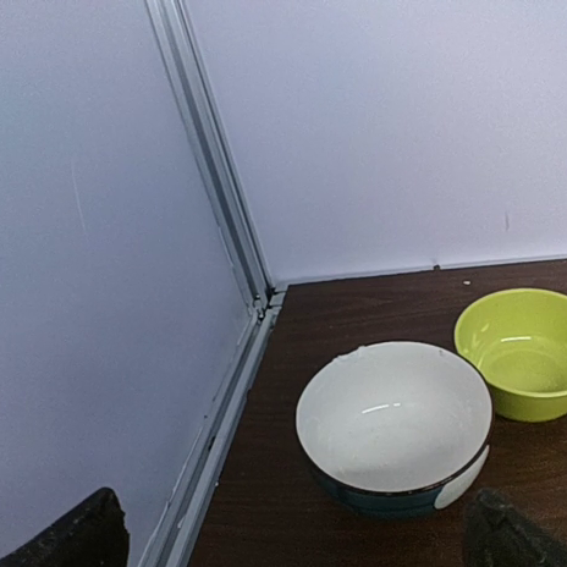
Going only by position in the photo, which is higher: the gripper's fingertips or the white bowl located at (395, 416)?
The white bowl located at (395, 416) is higher in the photo.
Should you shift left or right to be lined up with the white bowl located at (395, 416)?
Confirmed: right.
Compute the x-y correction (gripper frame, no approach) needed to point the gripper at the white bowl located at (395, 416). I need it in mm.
Go 68 mm to the right and 89 mm down.
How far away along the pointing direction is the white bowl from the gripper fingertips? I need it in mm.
I'd say 147 mm.
